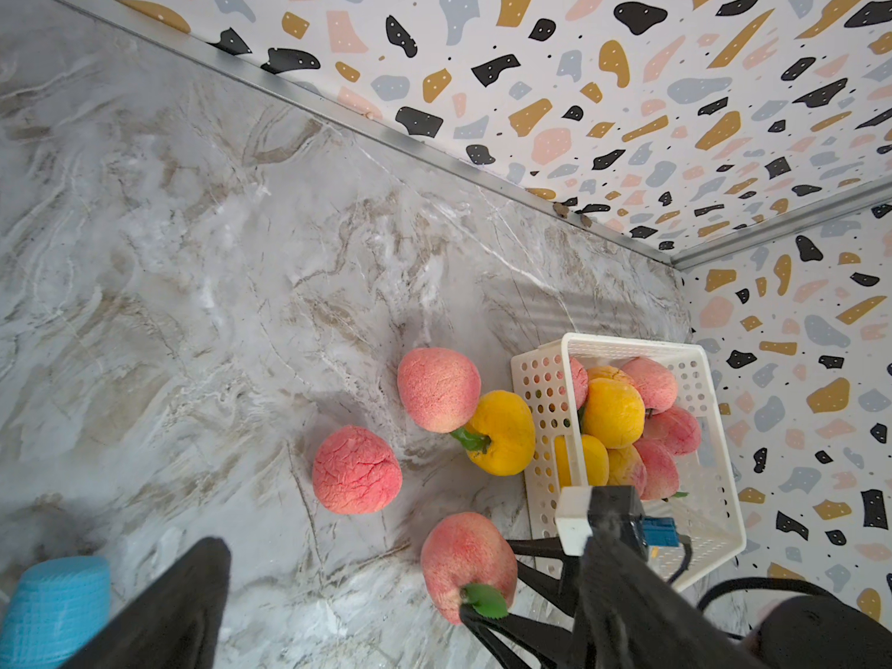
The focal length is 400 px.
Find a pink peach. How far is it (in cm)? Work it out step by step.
Position in the image: (356, 473)
Opposite edges: (312, 470), (400, 470)
Span in the image = 400 - 312 = 88 px
Actual span ≈ 6.3 cm
Distance = focal length × actual span / span in the image = 400 × 6.3 / 88 = 28.6 cm
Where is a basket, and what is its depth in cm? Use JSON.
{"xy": [706, 512], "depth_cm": 55.3}
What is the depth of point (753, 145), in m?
0.514
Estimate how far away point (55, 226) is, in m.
0.254
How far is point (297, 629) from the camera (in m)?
0.283
